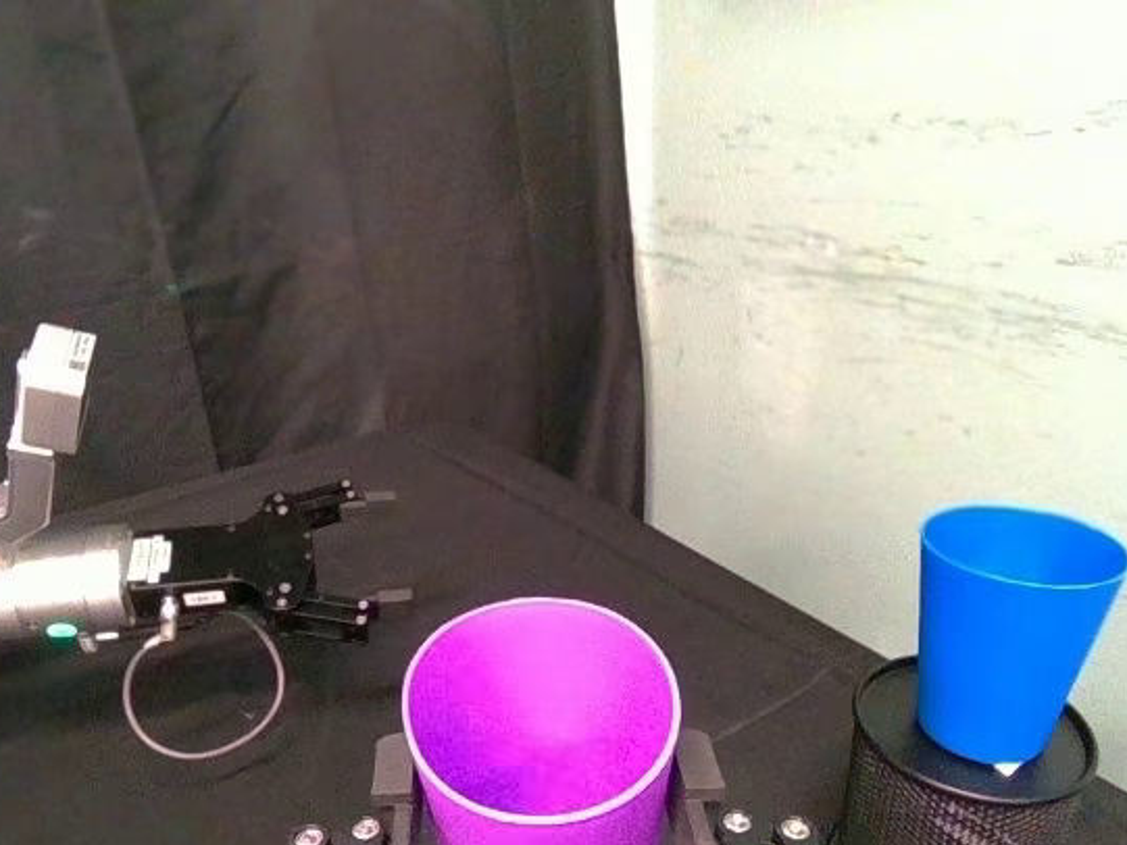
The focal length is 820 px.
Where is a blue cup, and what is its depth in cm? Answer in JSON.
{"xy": [1013, 629], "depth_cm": 26.9}
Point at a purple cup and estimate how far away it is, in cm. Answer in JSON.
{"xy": [542, 779], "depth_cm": 18.1}
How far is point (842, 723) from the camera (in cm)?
45.9
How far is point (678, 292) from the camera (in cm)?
98.2
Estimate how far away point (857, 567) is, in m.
0.85
